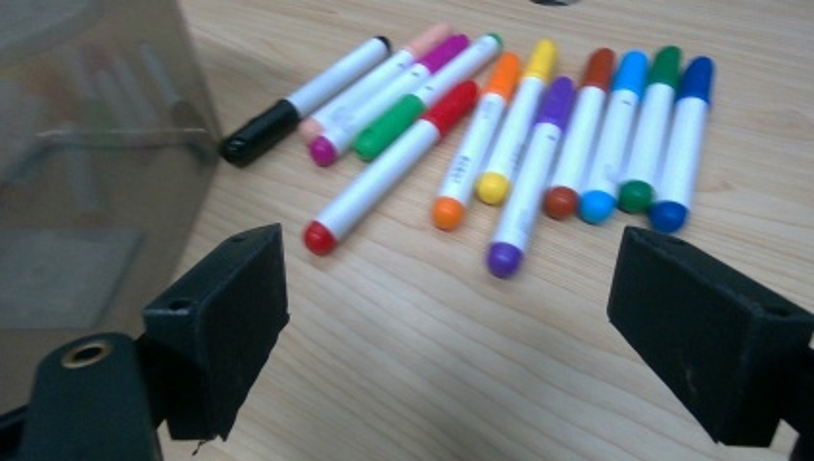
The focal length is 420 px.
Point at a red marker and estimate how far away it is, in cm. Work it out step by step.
Location: (383, 175)
Edges: (380, 153), (401, 175)
Span in pixels = sqrt((401 - 380)**2 + (175 - 153)**2) = 30 px
True span ~ 1.5 cm
Depth = focal length * true span / span in pixels = 420 * 1.5 / 30 = 21.0 cm
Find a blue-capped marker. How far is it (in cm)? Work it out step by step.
Location: (676, 181)
Edges: (670, 141), (700, 148)
Span in pixels = sqrt((700 - 670)**2 + (148 - 141)**2) = 31 px
True span ~ 1.4 cm
Depth = focal length * true span / span in pixels = 420 * 1.4 / 31 = 19.0 cm
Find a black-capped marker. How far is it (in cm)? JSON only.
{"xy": [273, 125], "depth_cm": 22.5}
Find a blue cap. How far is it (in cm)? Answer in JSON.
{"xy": [632, 72], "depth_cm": 23.5}
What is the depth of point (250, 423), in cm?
14.7
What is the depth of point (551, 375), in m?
0.152
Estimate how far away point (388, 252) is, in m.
0.187
